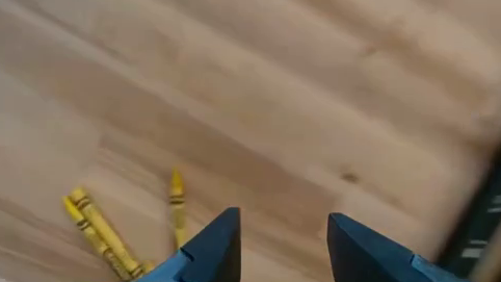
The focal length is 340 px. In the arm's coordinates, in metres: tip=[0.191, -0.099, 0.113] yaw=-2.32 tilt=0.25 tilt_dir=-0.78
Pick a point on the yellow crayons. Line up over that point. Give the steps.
Yellow crayons: at (104, 234)
Where the gripper would land: (274, 172)
Error right in the image ~ -0.119 m
Error up in the image ~ -0.044 m
Image right, in the arm's axes = (cos(yaw), sin(yaw)) = (cos(-2.32), sin(-2.32)) = (-0.681, -0.732)
Image up, in the arm's axes = (-sin(yaw), cos(yaw)) = (0.732, -0.681)
Move = error right * image right + error up * image up = -0.119 * (-0.681, -0.732) + (-0.044) * (0.732, -0.681) = (0.049, 0.117) m
Target = tip + move = (0.191, -0.099) + (0.049, 0.117) = (0.240, 0.018) m
Length of the move = sqrt(0.049**2 + 0.117**2) = 0.127 m
Lined up already (within 0.02 m)? 0.127 >= 0.02, so no
